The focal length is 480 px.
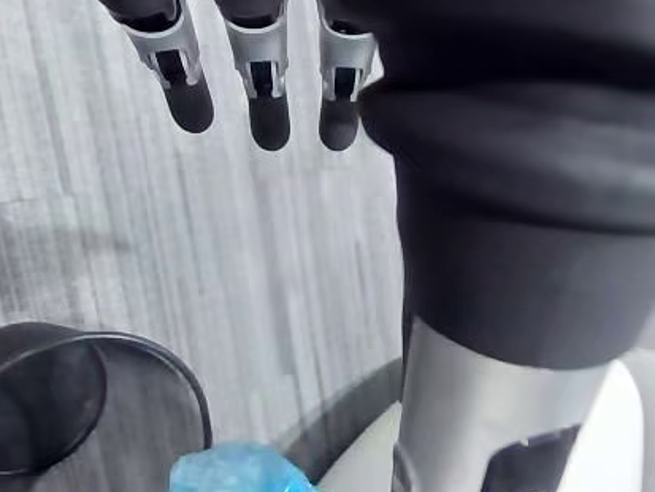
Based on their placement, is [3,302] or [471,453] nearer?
[471,453]

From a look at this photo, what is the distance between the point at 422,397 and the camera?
0.256 feet

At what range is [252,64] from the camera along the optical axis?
13.8 cm

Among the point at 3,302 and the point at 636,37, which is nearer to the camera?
the point at 636,37

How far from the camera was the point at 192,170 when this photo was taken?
2.177 ft

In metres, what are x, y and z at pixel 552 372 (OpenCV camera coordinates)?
(0.031, 0.017, 0.066)

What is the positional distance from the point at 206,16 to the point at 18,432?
55.6cm

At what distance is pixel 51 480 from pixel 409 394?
658 millimetres

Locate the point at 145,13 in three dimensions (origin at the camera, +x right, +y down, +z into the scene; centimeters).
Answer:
(-4.0, -5.1, 10.5)

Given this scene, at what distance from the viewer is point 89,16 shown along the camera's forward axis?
0.57m

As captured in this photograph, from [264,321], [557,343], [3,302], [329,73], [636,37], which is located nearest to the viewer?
[636,37]

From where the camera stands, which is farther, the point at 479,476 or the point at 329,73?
the point at 329,73

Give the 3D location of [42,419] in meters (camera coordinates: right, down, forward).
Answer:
(-0.321, 0.194, 0.586)

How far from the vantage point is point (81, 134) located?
576 mm

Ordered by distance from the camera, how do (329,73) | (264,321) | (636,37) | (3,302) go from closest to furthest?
1. (636,37)
2. (329,73)
3. (3,302)
4. (264,321)

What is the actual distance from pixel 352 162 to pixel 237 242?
0.855 feet

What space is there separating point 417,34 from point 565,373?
0.05 m

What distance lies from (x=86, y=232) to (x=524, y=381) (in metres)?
0.61

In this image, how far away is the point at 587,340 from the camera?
6.3 centimetres

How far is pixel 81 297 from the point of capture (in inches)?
23.36

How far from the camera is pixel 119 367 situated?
0.61 meters

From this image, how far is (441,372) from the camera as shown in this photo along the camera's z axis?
7.2cm

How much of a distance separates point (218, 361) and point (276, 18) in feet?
2.13
